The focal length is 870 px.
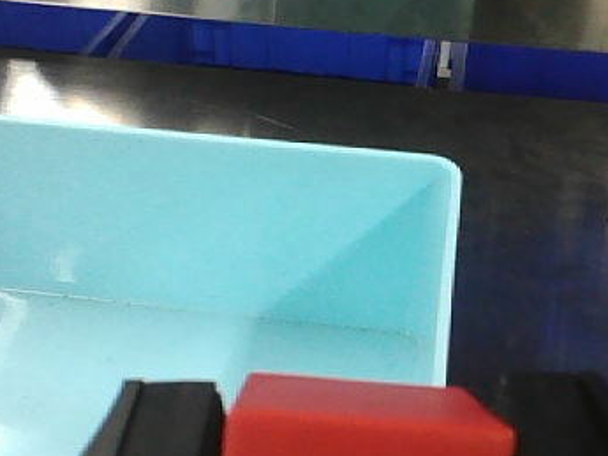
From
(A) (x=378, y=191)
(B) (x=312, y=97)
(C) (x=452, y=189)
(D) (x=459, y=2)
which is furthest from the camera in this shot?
(B) (x=312, y=97)

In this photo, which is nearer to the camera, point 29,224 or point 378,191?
point 378,191

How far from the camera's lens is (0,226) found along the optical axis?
16.97 inches

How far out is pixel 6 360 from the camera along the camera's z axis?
0.418 metres

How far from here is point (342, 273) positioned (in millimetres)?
412

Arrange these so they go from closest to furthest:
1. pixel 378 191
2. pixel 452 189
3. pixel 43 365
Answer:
pixel 452 189
pixel 378 191
pixel 43 365

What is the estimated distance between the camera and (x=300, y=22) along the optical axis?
59.2cm

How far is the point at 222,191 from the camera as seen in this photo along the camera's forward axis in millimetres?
396

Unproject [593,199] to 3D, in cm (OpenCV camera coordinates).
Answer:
(17.3, -1.7, 51.3)

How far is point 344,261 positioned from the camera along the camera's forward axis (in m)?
0.408

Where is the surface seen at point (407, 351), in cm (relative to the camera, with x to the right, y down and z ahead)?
(5.0, 6.0, 41.9)

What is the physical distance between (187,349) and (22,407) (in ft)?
0.249

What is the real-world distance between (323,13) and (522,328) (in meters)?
0.266

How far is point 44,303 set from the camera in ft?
1.469

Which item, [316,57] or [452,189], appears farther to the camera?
[316,57]

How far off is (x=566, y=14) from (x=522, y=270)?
19.0cm

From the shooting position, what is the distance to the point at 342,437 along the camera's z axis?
9.5 cm

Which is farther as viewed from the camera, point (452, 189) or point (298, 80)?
point (298, 80)

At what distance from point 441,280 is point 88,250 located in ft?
0.634

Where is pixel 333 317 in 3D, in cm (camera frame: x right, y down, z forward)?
(1.5, 4.4, 43.0)

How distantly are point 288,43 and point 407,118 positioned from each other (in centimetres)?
67.4

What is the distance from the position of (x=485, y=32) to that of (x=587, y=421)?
509 mm

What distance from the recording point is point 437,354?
0.936ft
